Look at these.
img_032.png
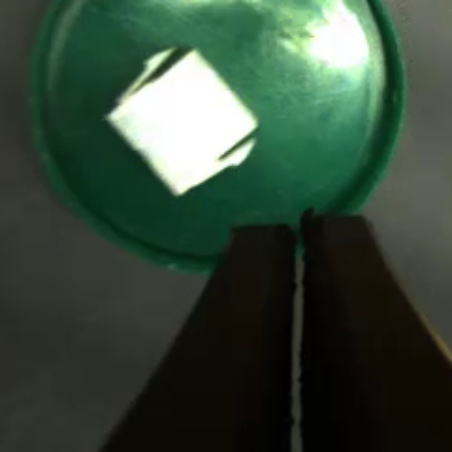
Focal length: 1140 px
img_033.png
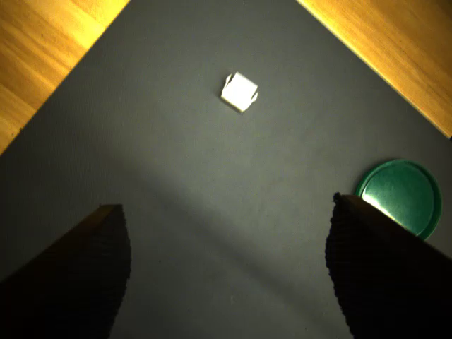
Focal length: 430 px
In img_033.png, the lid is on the right.
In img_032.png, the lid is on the right.
